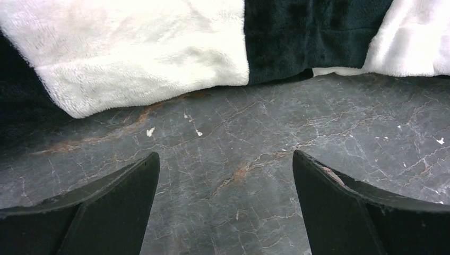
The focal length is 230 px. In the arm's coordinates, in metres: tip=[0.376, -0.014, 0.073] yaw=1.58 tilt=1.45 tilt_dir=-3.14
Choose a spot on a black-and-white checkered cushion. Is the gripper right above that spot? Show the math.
Black-and-white checkered cushion: pixel (132, 53)
Spot straight below the gripper: (221, 187)
Offset right in the image ≈ -0.065 m
Offset up in the image ≈ 0.063 m
Image right, in the arm's axes = (cos(yaw), sin(yaw)) = (cos(1.58), sin(1.58)) = (-0.009, 1.000)
Image up, in the arm's axes = (-sin(yaw), cos(yaw)) = (-1.000, -0.009)
Move = offset right * image right + offset up * image up = -0.065 * (-0.009, 1.000) + 0.063 * (-1.000, -0.009) = (-0.062, -0.066) m
Goal = tip + move = (0.376, -0.014) + (-0.062, -0.066) = (0.314, -0.080) m
Length of the move = sqrt((-0.062)^2 + (-0.066)^2) = 0.091 m
Lined up (within 0.02 m)? 0.091 >= 0.02, so no
